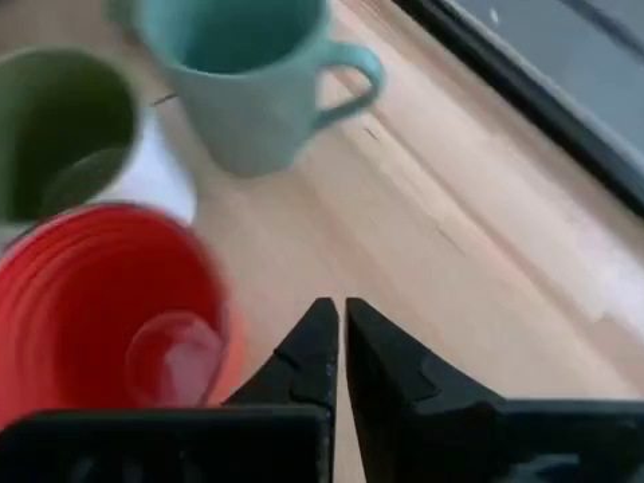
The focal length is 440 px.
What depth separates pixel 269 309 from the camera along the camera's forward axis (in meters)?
0.24

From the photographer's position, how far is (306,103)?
0.23 m

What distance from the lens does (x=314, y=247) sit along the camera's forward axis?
26.0 centimetres

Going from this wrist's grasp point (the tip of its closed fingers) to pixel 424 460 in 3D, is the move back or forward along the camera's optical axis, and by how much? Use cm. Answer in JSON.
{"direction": "back", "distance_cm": 5.3}

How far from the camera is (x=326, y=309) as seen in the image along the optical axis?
9.7 cm

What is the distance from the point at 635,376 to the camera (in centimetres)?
28.6

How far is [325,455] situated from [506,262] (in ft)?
0.99

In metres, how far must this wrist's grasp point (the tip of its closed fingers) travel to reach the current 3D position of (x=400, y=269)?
0.15

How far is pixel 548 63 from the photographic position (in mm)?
382

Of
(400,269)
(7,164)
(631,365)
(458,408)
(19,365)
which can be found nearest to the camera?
(458,408)

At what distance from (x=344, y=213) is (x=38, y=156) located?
172 mm

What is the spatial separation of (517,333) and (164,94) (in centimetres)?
30.8

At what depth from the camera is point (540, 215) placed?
325 millimetres

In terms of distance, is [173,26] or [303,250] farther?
[303,250]

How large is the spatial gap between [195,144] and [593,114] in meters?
0.31

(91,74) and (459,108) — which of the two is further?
(459,108)

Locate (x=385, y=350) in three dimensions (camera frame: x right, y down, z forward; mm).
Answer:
(11, 19, 77)

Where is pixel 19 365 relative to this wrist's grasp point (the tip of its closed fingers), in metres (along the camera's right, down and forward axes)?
(-0.113, 0.025, 0.040)

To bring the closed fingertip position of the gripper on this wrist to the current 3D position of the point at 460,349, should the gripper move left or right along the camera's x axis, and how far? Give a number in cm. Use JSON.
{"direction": "right", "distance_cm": 7.1}

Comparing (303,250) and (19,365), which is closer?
(19,365)

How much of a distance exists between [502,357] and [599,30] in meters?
0.34

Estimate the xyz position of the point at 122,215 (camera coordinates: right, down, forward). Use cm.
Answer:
(-7.1, -0.9, 15.3)

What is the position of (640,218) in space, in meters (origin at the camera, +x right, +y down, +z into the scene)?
(0.233, -0.017, 0.327)

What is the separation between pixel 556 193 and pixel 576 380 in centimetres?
13.4

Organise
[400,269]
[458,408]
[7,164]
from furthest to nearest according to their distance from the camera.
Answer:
[400,269]
[7,164]
[458,408]

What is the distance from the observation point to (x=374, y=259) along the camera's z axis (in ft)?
0.85

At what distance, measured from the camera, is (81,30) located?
369mm
